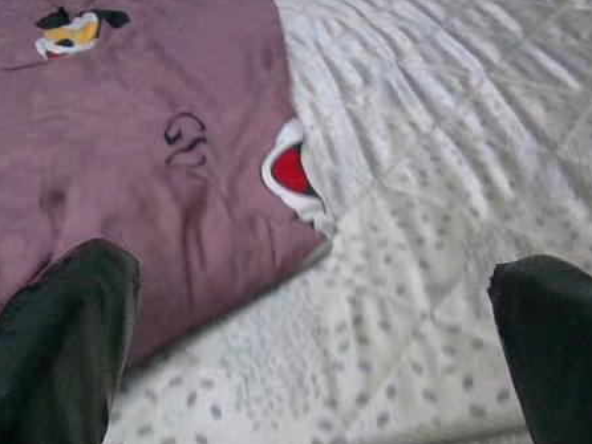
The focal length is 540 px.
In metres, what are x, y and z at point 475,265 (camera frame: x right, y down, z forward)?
(0.117, 0.029, 0.358)

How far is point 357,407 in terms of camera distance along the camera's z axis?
285 mm

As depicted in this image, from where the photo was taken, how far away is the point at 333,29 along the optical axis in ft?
2.204

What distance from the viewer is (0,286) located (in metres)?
0.270

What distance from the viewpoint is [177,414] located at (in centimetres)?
28.9

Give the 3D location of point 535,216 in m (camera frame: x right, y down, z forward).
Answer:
(0.168, -0.003, 0.390)

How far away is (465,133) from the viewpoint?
0.476m

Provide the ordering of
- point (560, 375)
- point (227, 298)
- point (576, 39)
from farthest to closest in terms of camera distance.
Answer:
point (576, 39) → point (227, 298) → point (560, 375)

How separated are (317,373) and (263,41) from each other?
1.383ft

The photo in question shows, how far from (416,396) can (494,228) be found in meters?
0.150

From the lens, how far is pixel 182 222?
12.79 inches

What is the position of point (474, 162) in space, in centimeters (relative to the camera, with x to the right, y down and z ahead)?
(14.3, -4.7, 44.3)

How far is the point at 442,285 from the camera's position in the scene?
0.346 meters

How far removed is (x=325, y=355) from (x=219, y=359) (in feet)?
0.204

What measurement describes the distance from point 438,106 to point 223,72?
0.703 feet

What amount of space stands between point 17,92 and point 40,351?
1.996 ft

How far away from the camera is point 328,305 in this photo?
0.340 m

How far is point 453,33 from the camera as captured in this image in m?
0.629

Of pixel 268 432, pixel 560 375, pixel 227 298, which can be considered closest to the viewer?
pixel 560 375

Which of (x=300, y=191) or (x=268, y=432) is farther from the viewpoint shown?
(x=300, y=191)

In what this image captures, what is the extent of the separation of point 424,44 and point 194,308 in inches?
17.21

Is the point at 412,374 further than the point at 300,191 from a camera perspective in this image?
No

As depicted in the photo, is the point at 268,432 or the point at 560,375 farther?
the point at 268,432
